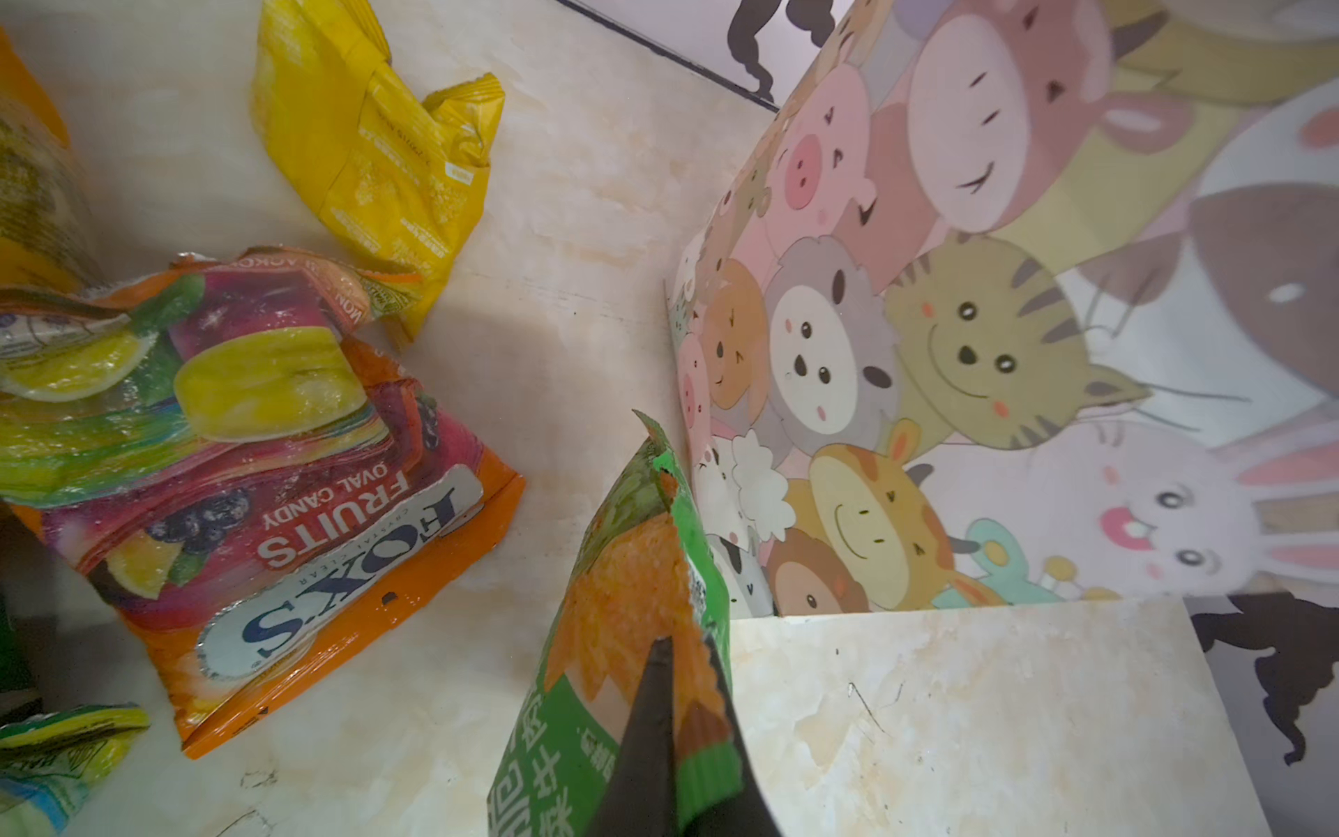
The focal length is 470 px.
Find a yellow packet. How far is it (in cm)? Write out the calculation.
Pixel: (383, 161)
Edges: (300, 196), (475, 79)
Span in pixels = sqrt((475 - 300)**2 + (196 - 79)**2) = 211 px
Actual span ~ 9.2 cm
Distance from the camera = focal length * actual span / span in pixels = 470 * 9.2 / 211 = 20.5 cm
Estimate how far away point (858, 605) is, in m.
0.174
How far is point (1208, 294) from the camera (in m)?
0.084
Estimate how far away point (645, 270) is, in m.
0.323
